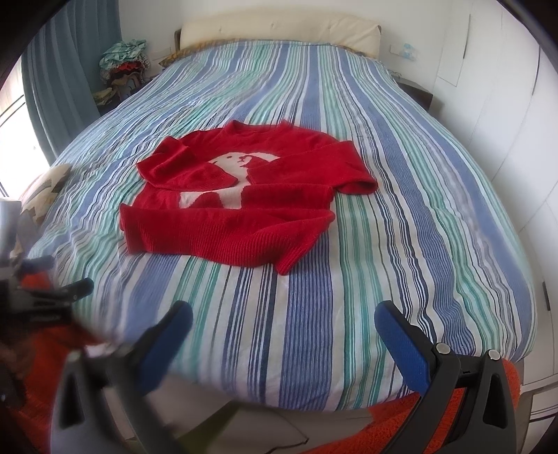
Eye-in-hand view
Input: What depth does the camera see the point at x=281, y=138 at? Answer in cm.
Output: 44.2 cm
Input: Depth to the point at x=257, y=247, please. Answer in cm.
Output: 26.1 cm
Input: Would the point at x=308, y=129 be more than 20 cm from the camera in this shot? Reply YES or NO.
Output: YES
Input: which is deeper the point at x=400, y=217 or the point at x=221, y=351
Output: the point at x=400, y=217
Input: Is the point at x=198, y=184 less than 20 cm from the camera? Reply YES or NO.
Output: NO
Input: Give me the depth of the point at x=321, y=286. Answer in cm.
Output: 25.3 cm
